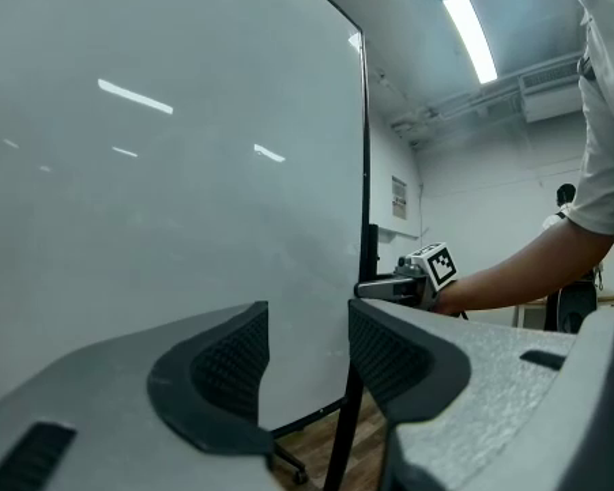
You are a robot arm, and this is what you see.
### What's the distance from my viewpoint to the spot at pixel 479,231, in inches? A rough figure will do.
96 inches

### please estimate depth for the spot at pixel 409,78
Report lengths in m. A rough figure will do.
1.91 meters

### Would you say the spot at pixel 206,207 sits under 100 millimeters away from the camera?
no

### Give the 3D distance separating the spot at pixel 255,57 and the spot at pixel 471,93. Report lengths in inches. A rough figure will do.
123 inches

